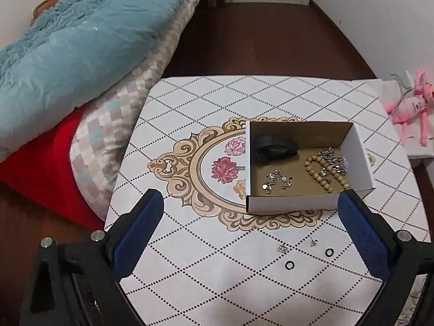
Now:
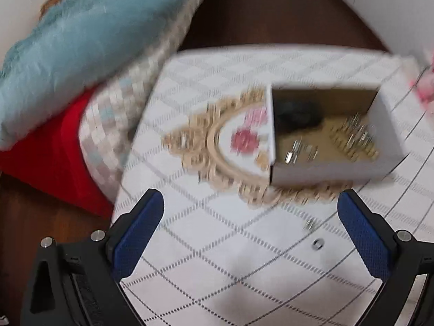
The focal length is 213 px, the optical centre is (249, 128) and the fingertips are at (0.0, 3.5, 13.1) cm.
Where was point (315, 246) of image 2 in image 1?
[287, 267]
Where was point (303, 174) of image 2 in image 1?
[277, 204]
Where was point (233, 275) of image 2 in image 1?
[213, 290]
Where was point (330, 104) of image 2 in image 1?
[306, 137]
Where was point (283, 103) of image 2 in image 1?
[260, 137]
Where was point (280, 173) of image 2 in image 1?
[256, 203]
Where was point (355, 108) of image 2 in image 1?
[330, 141]
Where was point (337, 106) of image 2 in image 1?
[312, 139]
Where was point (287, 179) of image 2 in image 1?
[262, 208]
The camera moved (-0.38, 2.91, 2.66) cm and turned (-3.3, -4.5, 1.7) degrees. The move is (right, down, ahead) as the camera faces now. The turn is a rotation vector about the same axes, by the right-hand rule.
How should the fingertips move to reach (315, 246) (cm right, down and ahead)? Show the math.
In image 1: (287, 267)
Lens distortion: too large to triangulate
Depth by eye ~ 23.0 cm
Right of the camera ~ 8.4 cm
Down from the camera ~ 14.8 cm
From the fingertips = (right, down, depth) - fingertips = (8.4, 14.8, 23.0) - (0.0, 3.5, 13.1) = (8.4, 11.3, 9.9) cm
Would the fingertips close on that exact spot? no
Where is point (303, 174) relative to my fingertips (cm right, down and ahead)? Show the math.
In image 1: (277, 204)
Lens distortion: too large to triangulate
Depth by eye ~ 24.6 cm
Right of the camera ~ 6.5 cm
Down from the camera ~ 5.5 cm
From the fingertips = (right, down, depth) - fingertips = (6.5, 5.5, 24.6) - (0.0, 3.5, 13.1) = (6.5, 2.0, 11.5) cm
Would the fingertips close on that exact spot? no
